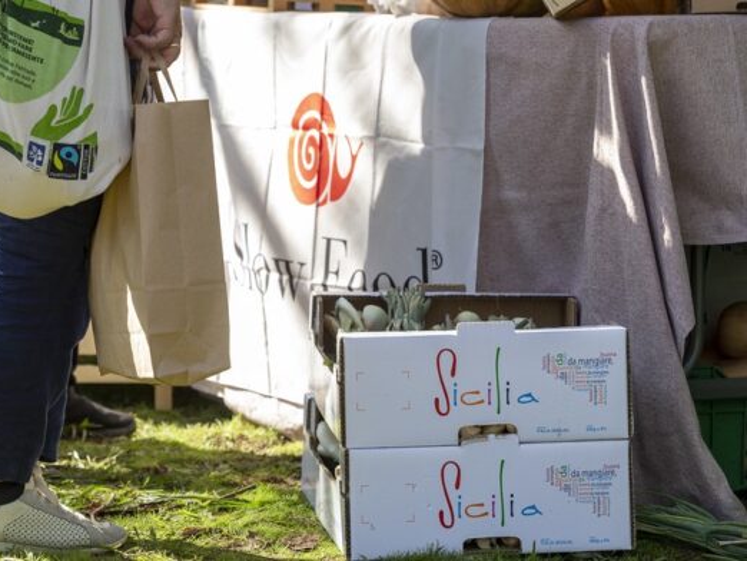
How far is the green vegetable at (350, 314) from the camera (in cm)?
586.9
